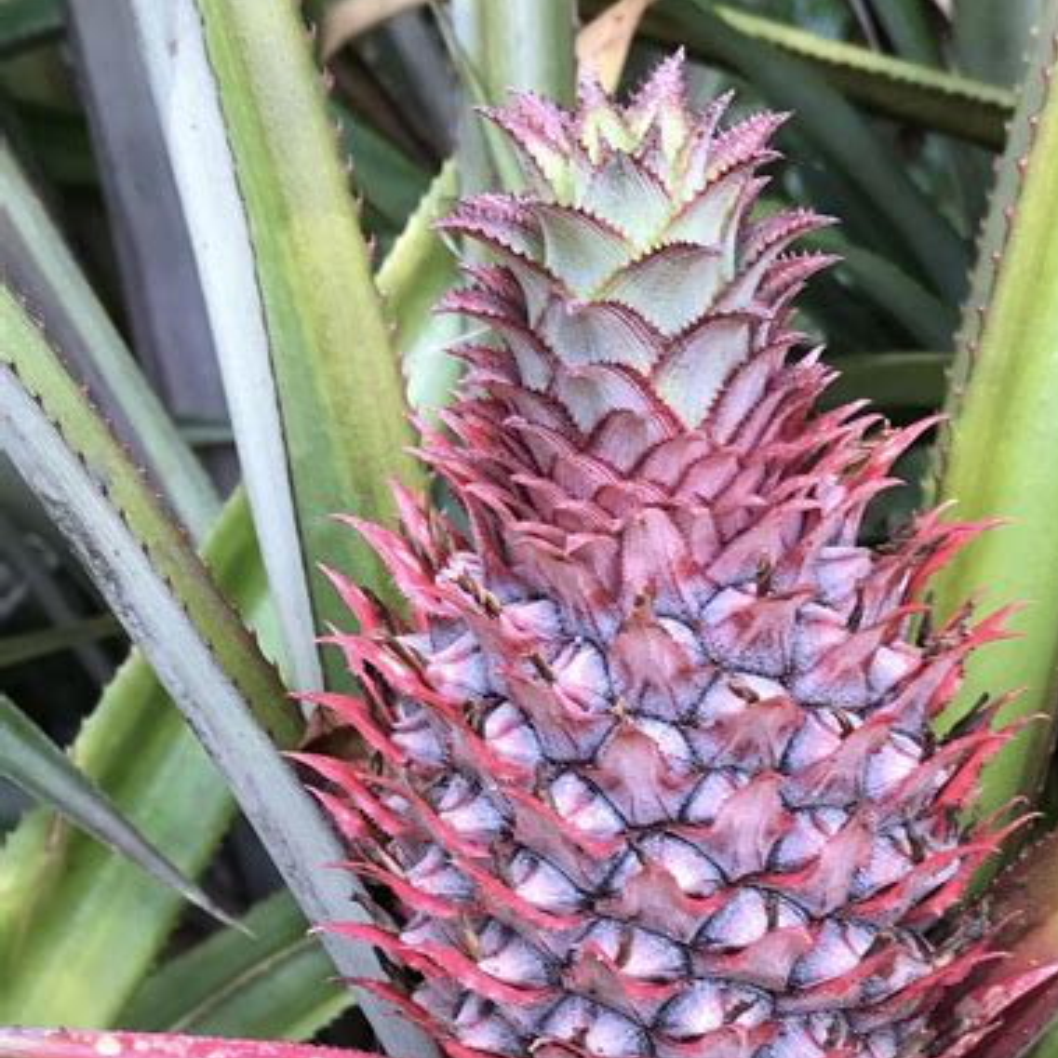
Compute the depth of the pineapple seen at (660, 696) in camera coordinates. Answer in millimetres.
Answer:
Approx. 448mm
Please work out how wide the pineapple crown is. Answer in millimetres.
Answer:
Approx. 68mm
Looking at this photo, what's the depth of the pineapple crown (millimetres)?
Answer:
Approx. 445mm
